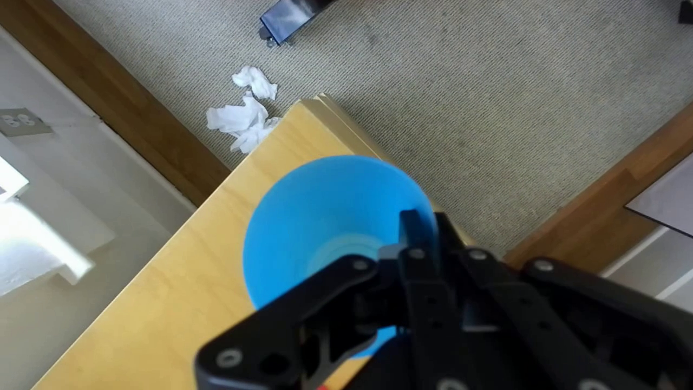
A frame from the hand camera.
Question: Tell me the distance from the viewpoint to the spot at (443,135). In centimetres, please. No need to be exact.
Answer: The camera is 106 centimetres from the spot at (443,135).

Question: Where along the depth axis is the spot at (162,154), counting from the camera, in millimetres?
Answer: The depth is 1103 millimetres.

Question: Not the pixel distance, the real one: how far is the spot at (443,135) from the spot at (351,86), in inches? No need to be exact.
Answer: I'd say 11 inches.

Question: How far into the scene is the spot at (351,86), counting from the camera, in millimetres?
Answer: The depth is 1034 millimetres.

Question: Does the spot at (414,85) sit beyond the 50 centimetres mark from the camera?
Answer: Yes

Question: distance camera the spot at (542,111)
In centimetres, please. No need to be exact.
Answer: About 105 centimetres from the camera.

